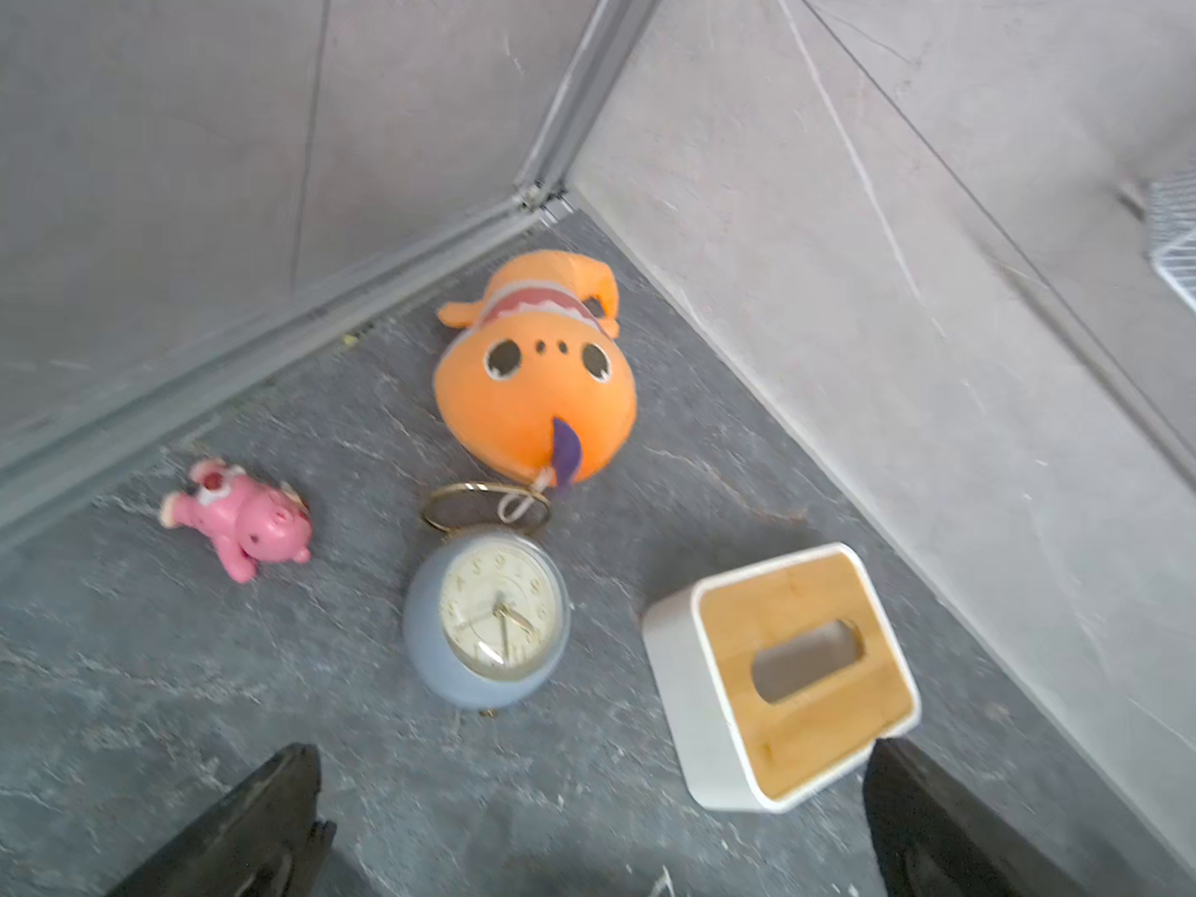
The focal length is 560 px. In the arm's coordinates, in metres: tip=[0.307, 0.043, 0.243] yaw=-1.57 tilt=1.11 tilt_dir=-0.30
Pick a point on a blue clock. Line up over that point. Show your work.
Blue clock: at (487, 619)
Where the gripper would land: (354, 819)
Error right in the picture ≈ 0.038 m
Error up in the picture ≈ 0.081 m
Picture right, in the arm's axes = (cos(yaw), sin(yaw)) = (cos(-1.57), sin(-1.57)) = (0.001, -1.000)
Picture up, in the arm's axes = (-sin(yaw), cos(yaw)) = (1.000, 0.001)
Move = error right * picture right + error up * picture up = 0.038 * (0.001, -1.000) + 0.081 * (1.000, 0.001) = (0.081, -0.038) m
New position = tip + move = (0.307, 0.043) + (0.081, -0.038) = (0.388, 0.005) m
Length of the move = sqrt(0.081^2 + (-0.038)^2) = 0.089 m
Lined up before the move (within 0.02 m)? 0.089 >= 0.02, so no
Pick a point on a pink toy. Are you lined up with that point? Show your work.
Pink toy: at (238, 523)
Where the gripper would land: (354, 819)
Error right in the picture ≈ -0.081 m
Error up in the picture ≈ 0.112 m
Picture right, in the arm's axes = (cos(yaw), sin(yaw)) = (cos(-1.57), sin(-1.57)) = (0.001, -1.000)
Picture up, in the arm's axes = (-sin(yaw), cos(yaw)) = (1.000, 0.001)
Move = error right * picture right + error up * picture up = -0.081 * (0.001, -1.000) + 0.112 * (1.000, 0.001) = (0.112, 0.081) m
New position = tip + move = (0.307, 0.043) + (0.112, 0.081) = (0.419, 0.124) m
Length of the move = sqrt(0.112^2 + 0.081^2) = 0.138 m
Lined up (within 0.02 m)? 0.138 >= 0.02, so no
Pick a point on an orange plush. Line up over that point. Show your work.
Orange plush: at (534, 374)
Where the gripper would land: (354, 819)
Error right in the picture ≈ 0.036 m
Error up in the picture ≈ 0.197 m
Picture right, in the arm's axes = (cos(yaw), sin(yaw)) = (cos(-1.57), sin(-1.57)) = (0.001, -1.000)
Picture up, in the arm's axes = (-sin(yaw), cos(yaw)) = (1.000, 0.001)
Move = error right * picture right + error up * picture up = 0.036 * (0.001, -1.000) + 0.197 * (1.000, 0.001) = (0.197, -0.036) m
New position = tip + move = (0.307, 0.043) + (0.197, -0.036) = (0.504, 0.007) m
Length of the move = sqrt(0.197^2 + (-0.036)^2) = 0.200 m
Lined up before the move (within 0.02 m)? 0.200 >= 0.02, so no
